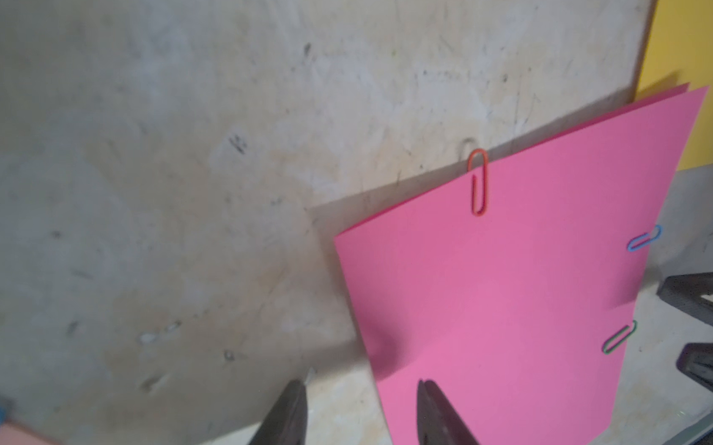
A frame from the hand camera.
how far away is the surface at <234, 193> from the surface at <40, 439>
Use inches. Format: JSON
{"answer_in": 2.9}
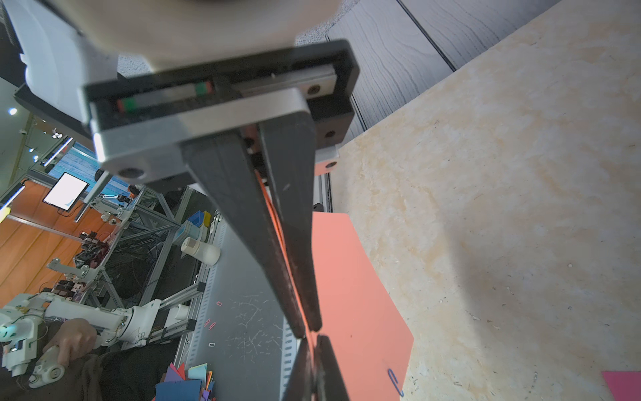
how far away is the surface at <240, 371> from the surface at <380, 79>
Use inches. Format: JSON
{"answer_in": 26.9}
